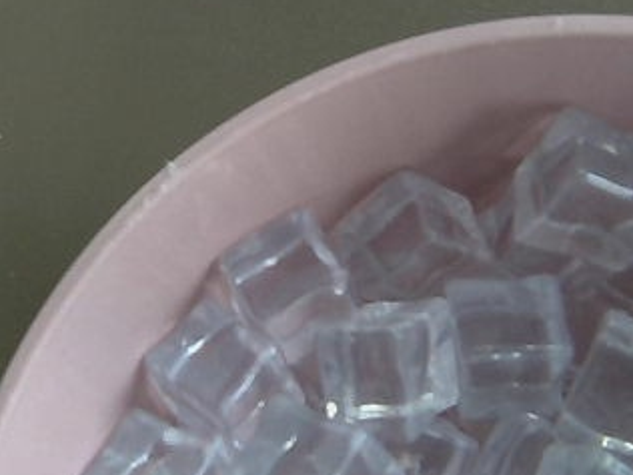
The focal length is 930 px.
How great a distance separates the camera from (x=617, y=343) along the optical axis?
0.184 m

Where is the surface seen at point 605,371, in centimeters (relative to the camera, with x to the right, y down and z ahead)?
(5.5, 2.6, 18.3)

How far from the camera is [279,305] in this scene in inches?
7.35

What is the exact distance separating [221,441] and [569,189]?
0.082 metres

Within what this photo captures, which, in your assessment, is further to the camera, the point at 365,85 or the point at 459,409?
the point at 459,409

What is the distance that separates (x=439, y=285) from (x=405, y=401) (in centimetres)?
2.4

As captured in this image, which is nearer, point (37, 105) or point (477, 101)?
point (477, 101)

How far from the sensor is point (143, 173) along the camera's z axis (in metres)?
0.256

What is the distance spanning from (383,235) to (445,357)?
2.8cm

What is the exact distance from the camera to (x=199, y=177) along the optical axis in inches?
6.13

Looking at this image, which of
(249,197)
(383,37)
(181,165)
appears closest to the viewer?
(181,165)

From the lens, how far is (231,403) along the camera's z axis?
0.183 m

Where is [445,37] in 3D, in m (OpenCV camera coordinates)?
(0.021, -0.033, 0.154)

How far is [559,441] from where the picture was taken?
0.598 feet

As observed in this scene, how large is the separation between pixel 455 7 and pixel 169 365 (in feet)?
0.443

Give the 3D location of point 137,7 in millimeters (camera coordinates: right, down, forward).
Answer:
(-52, -67, 264)

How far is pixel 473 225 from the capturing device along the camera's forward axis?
0.622 ft

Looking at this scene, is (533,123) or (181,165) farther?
(533,123)

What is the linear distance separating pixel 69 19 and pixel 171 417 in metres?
0.134

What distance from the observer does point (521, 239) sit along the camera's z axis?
185 millimetres

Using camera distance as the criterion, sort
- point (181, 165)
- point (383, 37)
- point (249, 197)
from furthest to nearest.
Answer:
point (383, 37)
point (249, 197)
point (181, 165)

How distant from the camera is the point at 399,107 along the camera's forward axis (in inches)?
6.57

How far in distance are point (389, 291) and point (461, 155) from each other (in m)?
0.031
